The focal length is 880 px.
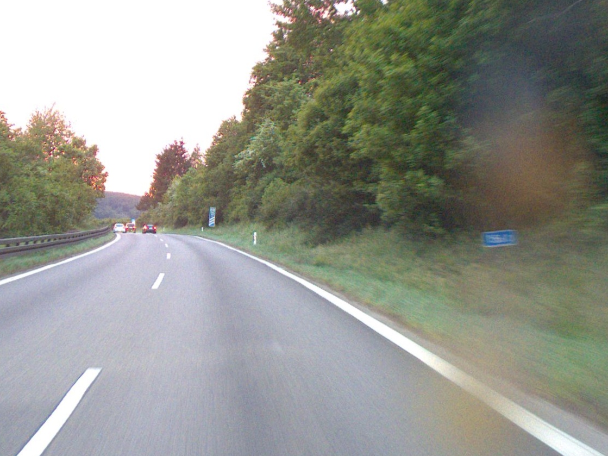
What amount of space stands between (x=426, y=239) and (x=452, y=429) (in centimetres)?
2264

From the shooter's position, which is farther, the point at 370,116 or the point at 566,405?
the point at 370,116

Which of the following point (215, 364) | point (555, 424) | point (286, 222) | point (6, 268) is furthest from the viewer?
point (286, 222)

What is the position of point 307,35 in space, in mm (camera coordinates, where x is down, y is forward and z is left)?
(-9016, 43094, -180)

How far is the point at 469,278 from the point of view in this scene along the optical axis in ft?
59.4

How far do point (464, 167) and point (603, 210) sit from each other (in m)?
7.23

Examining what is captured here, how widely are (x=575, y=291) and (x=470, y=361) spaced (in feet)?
15.9

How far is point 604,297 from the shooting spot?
1292 centimetres

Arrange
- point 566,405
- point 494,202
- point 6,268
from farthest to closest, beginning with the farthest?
point 494,202 > point 6,268 > point 566,405

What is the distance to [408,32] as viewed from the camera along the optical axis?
979 inches

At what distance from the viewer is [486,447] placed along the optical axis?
615 cm

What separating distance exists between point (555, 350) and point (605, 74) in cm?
1291

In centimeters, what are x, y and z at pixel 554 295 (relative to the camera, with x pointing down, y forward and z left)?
(98, 1377, -383)

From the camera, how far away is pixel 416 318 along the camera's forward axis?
1379cm

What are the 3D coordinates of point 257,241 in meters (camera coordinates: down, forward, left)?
(0.74, 53.28, 2.82)

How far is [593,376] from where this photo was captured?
26.3ft

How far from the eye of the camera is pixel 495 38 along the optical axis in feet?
80.4

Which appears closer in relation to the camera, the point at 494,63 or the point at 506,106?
the point at 494,63

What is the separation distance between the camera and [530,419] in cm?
708

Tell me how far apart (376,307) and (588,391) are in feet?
28.1

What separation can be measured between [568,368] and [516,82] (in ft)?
58.1

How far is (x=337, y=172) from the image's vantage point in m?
41.4

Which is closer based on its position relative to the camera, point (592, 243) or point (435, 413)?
point (435, 413)
